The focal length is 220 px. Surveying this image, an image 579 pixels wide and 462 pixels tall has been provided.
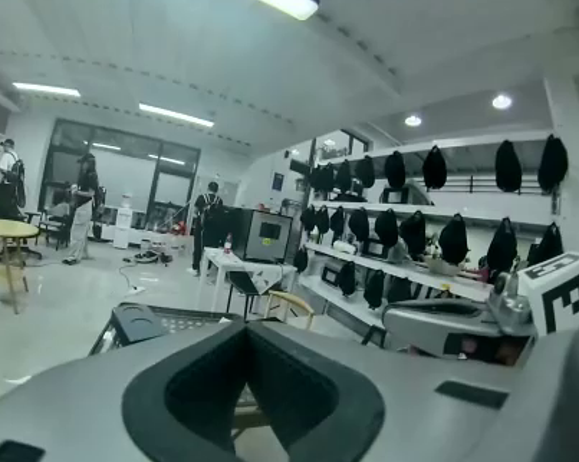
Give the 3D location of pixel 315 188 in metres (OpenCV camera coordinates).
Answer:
(0.258, -0.411, 2.126)

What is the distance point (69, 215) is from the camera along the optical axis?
2.633m

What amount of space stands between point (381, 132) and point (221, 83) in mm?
6260

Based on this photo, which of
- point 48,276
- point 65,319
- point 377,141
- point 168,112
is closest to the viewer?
point 65,319

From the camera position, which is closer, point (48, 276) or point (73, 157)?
point (48, 276)

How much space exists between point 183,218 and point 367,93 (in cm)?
421.2

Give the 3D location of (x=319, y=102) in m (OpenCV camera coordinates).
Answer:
(0.463, -1.717, 2.703)

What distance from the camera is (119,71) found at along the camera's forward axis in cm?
192.3

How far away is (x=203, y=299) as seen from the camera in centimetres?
247.1

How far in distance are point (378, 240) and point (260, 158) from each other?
4.195 meters

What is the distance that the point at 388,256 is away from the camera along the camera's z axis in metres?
1.687

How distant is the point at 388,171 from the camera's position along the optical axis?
1508 mm

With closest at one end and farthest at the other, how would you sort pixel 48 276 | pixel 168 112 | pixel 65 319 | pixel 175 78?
pixel 65 319 → pixel 48 276 → pixel 175 78 → pixel 168 112

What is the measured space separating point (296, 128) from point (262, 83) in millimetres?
1261

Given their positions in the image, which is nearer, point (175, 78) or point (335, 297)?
point (335, 297)

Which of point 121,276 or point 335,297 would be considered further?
point 121,276

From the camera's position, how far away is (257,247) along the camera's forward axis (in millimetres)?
1928

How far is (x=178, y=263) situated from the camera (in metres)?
3.609

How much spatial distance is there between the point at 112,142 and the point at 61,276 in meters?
3.160

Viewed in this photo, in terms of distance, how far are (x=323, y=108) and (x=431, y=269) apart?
244.2cm

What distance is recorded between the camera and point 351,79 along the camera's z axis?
211.6cm

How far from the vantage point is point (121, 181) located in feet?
11.968

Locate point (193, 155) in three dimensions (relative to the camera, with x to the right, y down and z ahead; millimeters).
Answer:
(-2144, -1737, 4421)
